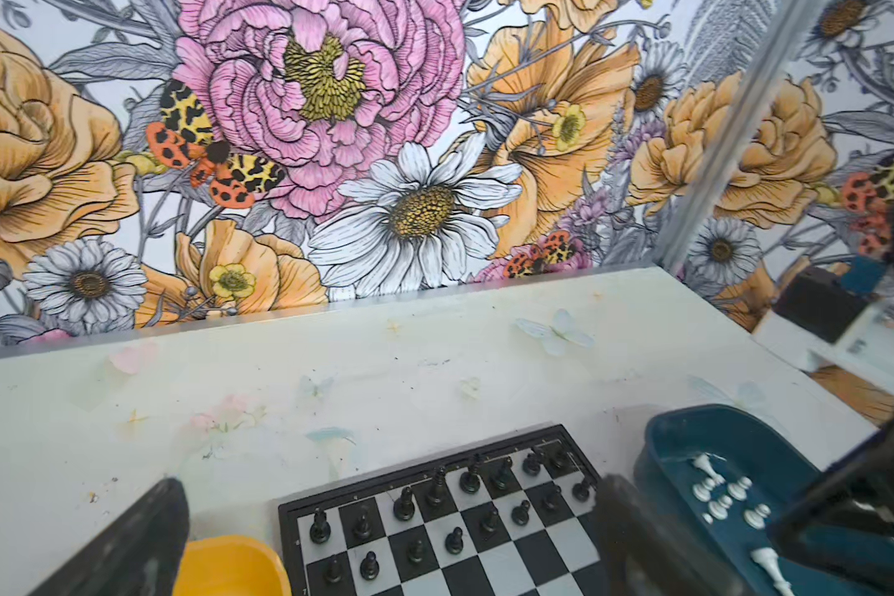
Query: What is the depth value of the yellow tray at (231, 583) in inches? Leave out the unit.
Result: 12.9
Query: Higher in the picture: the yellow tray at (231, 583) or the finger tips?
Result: the finger tips
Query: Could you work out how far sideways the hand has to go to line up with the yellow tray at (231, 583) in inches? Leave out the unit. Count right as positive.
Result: -4.8
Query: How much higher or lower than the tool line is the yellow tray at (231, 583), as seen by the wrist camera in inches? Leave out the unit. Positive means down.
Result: 10.5
